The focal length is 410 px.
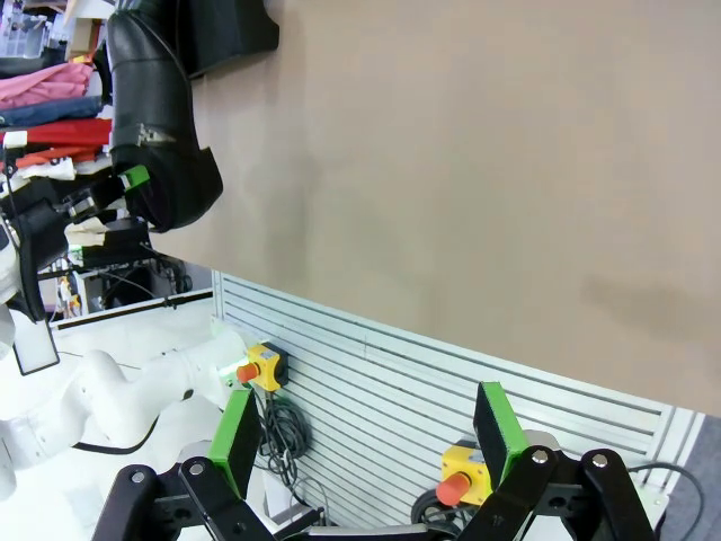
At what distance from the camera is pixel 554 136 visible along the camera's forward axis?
0.307m

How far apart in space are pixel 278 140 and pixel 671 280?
0.495 m

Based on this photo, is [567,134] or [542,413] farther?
[542,413]

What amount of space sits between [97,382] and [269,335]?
0.393 m

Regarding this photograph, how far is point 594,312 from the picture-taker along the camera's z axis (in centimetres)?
31.2

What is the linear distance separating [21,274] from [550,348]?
520 millimetres

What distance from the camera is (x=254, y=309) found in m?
0.910

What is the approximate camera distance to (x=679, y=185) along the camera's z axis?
245 mm

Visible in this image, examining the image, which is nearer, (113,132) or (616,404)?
(113,132)

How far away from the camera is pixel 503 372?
528mm

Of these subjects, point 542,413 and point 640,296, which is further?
point 542,413

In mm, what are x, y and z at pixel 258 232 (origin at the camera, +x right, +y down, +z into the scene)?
(-157, -66, 605)

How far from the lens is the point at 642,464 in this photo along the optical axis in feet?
1.311

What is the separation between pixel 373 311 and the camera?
481 millimetres

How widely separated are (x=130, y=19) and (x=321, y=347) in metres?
0.632

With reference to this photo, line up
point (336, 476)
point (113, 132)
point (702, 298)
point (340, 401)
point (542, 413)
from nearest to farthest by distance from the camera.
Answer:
point (702, 298), point (113, 132), point (542, 413), point (340, 401), point (336, 476)

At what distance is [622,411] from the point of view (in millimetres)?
417

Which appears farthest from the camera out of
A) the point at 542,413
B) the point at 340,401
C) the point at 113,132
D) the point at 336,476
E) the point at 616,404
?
the point at 336,476

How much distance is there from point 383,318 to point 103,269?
3.136 metres

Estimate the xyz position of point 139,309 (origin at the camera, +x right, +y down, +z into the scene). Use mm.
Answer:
(-660, 98, 1088)

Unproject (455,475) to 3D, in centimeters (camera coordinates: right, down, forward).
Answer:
(13.2, 28.0, 52.0)

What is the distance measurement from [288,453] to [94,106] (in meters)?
1.739

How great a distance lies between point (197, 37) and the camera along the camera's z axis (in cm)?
51.6
